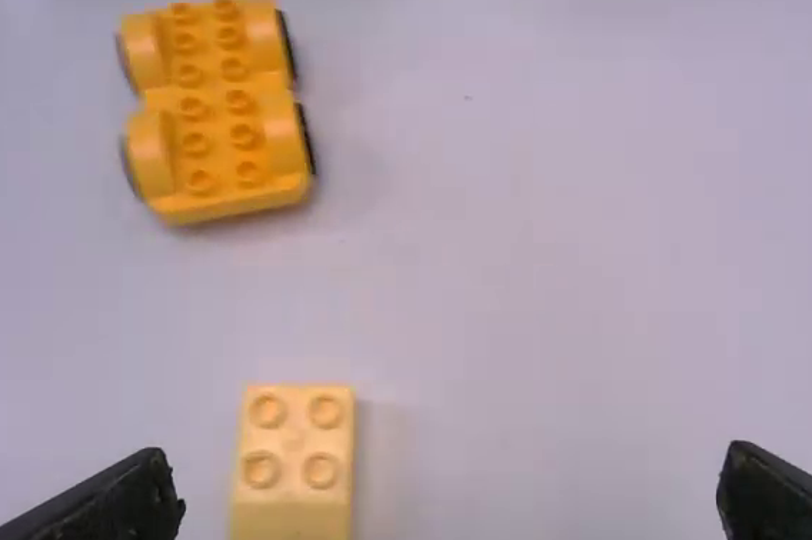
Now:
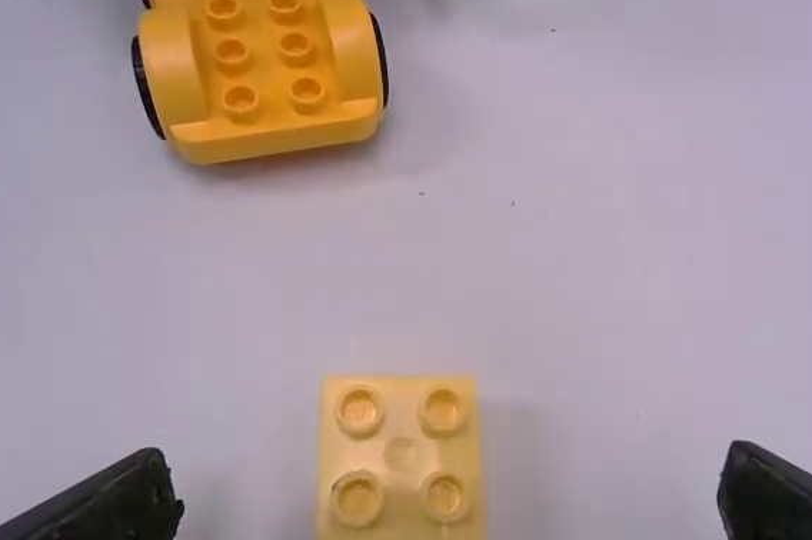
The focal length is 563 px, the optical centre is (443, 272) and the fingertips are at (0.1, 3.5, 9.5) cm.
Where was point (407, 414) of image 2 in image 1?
[299, 412]
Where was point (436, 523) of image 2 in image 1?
[311, 486]
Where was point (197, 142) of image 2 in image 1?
[167, 211]
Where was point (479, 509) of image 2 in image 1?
[344, 478]
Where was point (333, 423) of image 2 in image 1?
[247, 418]
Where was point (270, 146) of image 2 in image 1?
[224, 211]
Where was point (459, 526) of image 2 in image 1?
[326, 488]
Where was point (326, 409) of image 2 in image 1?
[243, 408]
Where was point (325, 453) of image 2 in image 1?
[241, 438]
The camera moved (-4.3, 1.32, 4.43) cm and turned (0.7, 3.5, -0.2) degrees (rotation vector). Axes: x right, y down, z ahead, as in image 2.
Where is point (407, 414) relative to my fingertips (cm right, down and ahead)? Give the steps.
Match in image 1: (299, 412)
Lens distortion: small
Without the rotation = (299, 412) rotated by (-0.7, -3.5, 0.2) degrees = (261, 421)
Shift in x = 261 - 407 = -146 px
Pixels from centre = 261 - 443 = -182 px
Depth = (focal length * move right - pixels from centre * move ahead) / shift = (563 * (-4.3) - (-182) * 4.43) / (-146) = (-2420.9 - (-806.26)) / (-146) = -1614.64 / (-146) = 11.1 cm
Right of the camera = (x - centre x) * depth / focal length = (407 - 443) * 11.1 / 563 = -0.7 cm
Down from the camera = (y - centre y) * depth / focal length = (414 - 272) * 11.1 / 563 = 2.8 cm
Offset = (right, down, depth) - fingertips = (-0.7, 2.8, 11.1) - (0.1, 3.5, 9.5) = (-0.8, -0.7, 1.6) cm
Would closing now pinch that exact spot? no
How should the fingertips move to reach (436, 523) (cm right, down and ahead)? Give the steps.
Match in image 1: (311, 486)
Lens distortion: small
Without the rotation = (311, 486) rotated by (-0.7, -3.5, 0.2) degrees = (273, 497)
Shift in x = 273 - 436 = -163 px
Pixels from centre = 273 - 443 = -170 px
Depth = (focal length * move right - pixels from centre * move ahead) / shift = (563 * (-4.3) - (-170) * 4.43) / (-163) = (-2420.9 - (-753.1)) / (-163) = -1667.8 / (-163) = 10.2 cm
Right of the camera = (x - centre x) * depth / focal length = (436 - 443) * 10.2 / 563 = -0.1 cm
Down from the camera = (y - centre y) * depth / focal length = (523 - 272) * 10.2 / 563 = 4.5 cm
Offset = (right, down, depth) - fingertips = (-0.1, 4.5, 10.2) - (0.1, 3.5, 9.5) = (-0.2, 1.0, 0.7) cm
Would closing now pinch that exact spot? maybe
